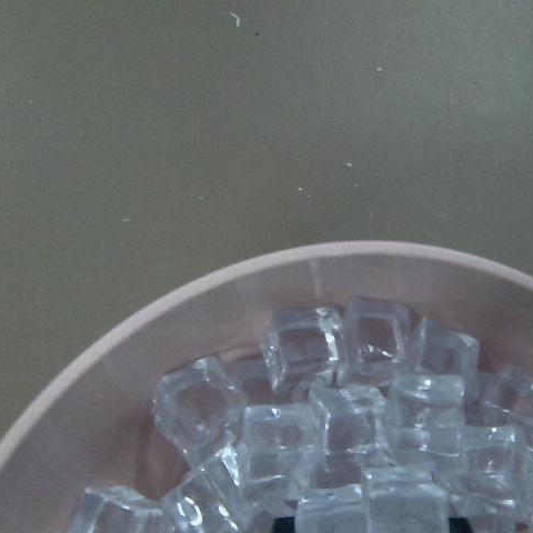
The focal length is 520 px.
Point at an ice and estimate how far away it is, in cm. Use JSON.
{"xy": [199, 404], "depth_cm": 15.9}
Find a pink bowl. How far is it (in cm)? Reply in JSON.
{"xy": [86, 432], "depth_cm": 13.4}
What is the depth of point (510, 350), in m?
0.165
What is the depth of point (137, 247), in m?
0.217
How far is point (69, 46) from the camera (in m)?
0.227
